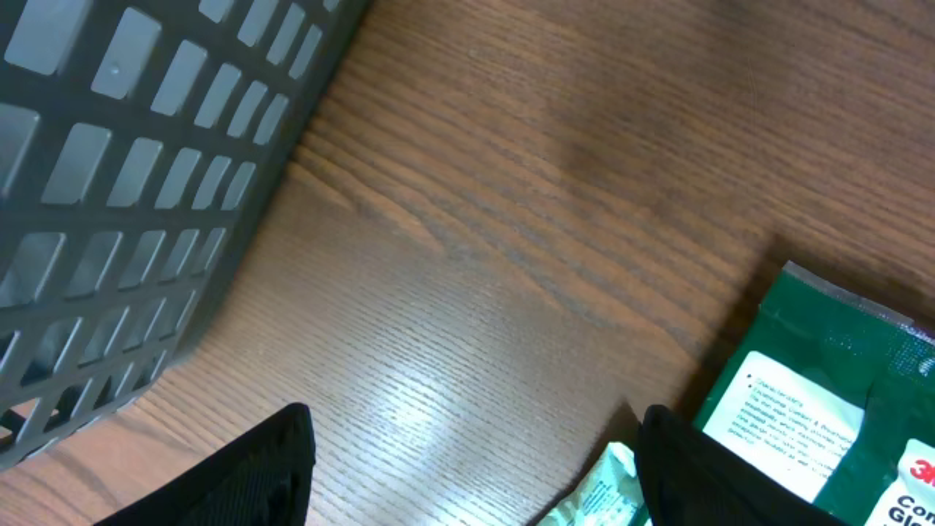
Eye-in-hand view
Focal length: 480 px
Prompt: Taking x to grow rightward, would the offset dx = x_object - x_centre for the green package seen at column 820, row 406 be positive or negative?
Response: positive

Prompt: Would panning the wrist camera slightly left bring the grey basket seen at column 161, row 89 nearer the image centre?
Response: yes

